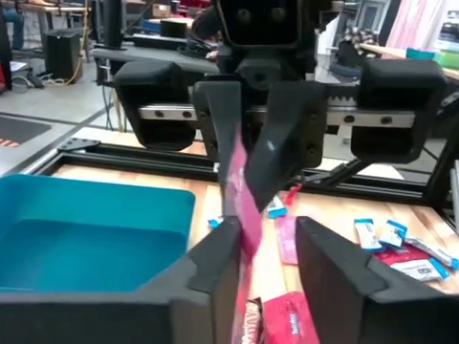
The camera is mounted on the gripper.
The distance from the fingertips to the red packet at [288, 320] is 26.6 cm.
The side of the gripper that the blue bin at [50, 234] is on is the left.
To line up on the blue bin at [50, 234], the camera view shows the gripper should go down.
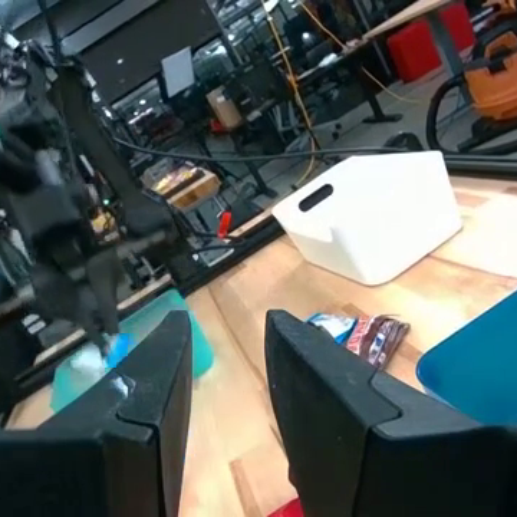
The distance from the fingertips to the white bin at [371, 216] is 37.7 cm.
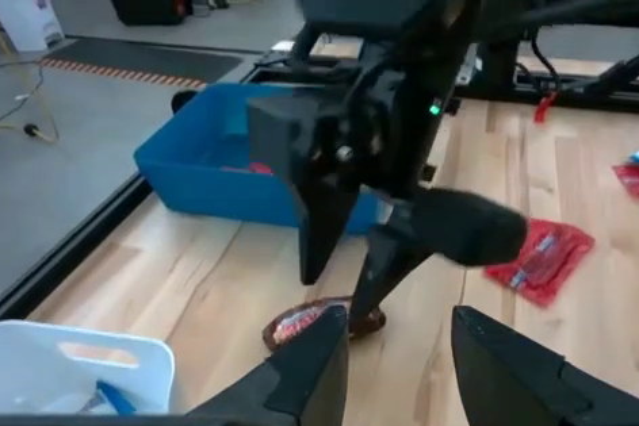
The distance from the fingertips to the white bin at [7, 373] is 30.1 cm.
